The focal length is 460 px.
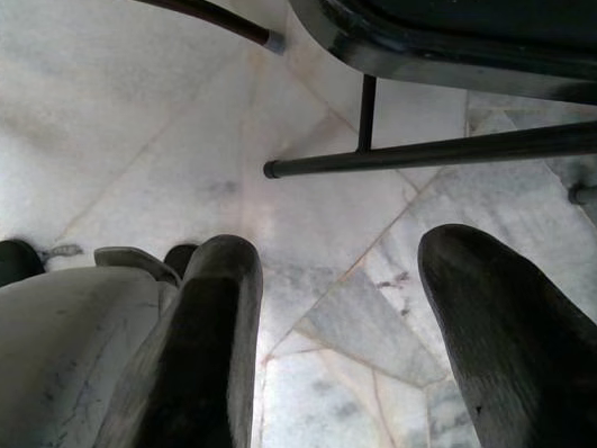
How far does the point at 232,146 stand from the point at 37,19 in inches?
11.71

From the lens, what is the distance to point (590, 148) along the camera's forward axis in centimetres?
29.9

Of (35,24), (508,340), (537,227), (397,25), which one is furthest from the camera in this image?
(537,227)

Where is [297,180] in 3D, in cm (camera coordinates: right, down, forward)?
(-0.2, -6.0, 63.3)

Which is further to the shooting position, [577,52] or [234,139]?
[234,139]

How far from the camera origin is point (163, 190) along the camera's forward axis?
0.614 m

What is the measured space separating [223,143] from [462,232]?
1.819 feet

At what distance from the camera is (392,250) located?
65.2cm

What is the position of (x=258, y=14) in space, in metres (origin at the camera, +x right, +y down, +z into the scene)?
(-0.052, -0.266, 0.574)

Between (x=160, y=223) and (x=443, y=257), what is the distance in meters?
0.567

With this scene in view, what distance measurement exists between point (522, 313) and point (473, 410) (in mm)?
23

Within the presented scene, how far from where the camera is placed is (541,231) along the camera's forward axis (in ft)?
2.228

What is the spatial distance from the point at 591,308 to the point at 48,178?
805mm

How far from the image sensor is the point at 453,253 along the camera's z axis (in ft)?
0.294

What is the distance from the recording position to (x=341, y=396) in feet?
2.143

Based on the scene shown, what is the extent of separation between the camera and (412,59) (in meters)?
0.219

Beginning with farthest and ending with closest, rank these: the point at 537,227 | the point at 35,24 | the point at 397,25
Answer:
the point at 537,227, the point at 35,24, the point at 397,25

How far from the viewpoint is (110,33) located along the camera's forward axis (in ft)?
1.943

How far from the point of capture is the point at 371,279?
65.1 centimetres

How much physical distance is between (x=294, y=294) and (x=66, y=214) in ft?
1.071

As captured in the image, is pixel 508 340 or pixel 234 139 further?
pixel 234 139

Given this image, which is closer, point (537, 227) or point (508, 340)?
point (508, 340)

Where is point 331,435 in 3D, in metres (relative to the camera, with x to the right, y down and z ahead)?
(0.047, 0.303, 0.654)
